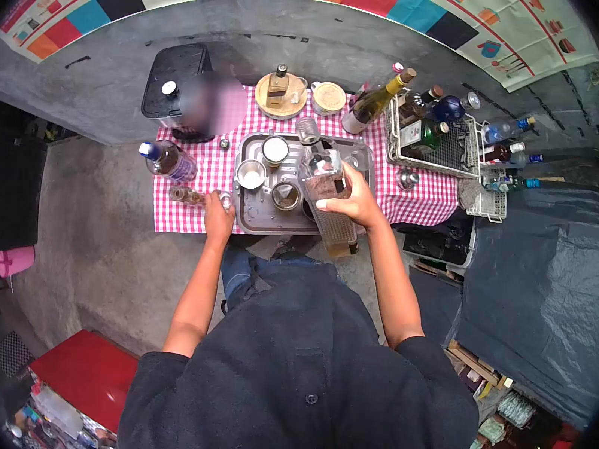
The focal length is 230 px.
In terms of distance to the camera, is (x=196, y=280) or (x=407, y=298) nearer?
(x=407, y=298)

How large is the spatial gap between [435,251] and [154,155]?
4.602 ft

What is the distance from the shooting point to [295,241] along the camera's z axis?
141.4cm

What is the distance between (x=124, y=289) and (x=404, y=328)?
1.70 metres

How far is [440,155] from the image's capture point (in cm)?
71.8

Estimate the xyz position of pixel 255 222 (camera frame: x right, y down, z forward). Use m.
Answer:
(-0.129, -0.006, 0.675)

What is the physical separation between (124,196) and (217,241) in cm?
123.2

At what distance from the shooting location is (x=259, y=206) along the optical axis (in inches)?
26.67

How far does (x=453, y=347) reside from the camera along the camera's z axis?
95.9cm

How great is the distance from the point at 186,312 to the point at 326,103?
2.135 feet

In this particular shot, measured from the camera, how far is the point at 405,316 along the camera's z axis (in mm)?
362

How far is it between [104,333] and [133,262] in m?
0.81

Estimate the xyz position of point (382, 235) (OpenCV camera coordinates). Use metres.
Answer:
(0.140, 0.018, 0.374)

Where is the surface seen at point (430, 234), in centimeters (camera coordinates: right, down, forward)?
(74.9, 5.4, 116.1)

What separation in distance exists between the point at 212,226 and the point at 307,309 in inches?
12.88

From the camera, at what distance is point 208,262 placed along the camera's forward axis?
1.560 ft

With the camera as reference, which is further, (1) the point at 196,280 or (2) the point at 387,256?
(1) the point at 196,280

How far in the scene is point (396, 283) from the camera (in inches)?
14.91

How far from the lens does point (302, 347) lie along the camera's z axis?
0.24 m

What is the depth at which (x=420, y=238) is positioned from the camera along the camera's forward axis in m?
1.27
